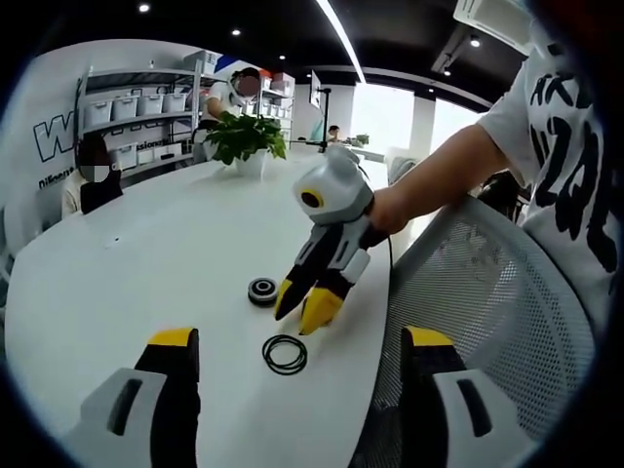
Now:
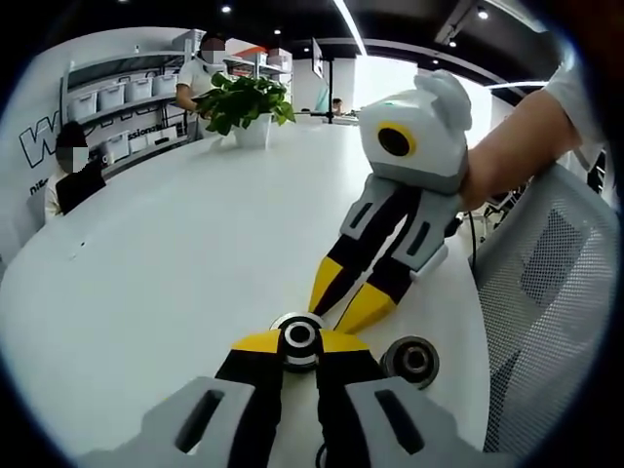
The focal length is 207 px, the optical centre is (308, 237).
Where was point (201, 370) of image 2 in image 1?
[209, 306]
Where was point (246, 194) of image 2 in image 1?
[242, 217]
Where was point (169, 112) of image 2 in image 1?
[175, 129]
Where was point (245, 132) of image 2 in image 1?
[244, 163]
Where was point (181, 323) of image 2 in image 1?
[200, 285]
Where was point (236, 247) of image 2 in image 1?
[234, 249]
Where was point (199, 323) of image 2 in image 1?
[210, 285]
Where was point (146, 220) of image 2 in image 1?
[170, 229]
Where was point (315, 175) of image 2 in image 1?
[293, 205]
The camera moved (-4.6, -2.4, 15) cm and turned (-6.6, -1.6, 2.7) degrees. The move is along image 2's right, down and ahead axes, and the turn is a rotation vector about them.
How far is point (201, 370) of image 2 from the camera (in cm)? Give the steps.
Same point in image 1: (209, 306)
Lens distortion: too large to triangulate
Depth: about 11.1 cm
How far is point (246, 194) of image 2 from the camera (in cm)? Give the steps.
Same point in image 1: (242, 217)
Lens distortion: small
Without the rotation = (242, 217) rotated by (6.6, 1.6, -2.7) degrees = (246, 196)
Disparity in y = 196 - 194 = 2 px, too small to triangulate
Depth: about 34.2 cm
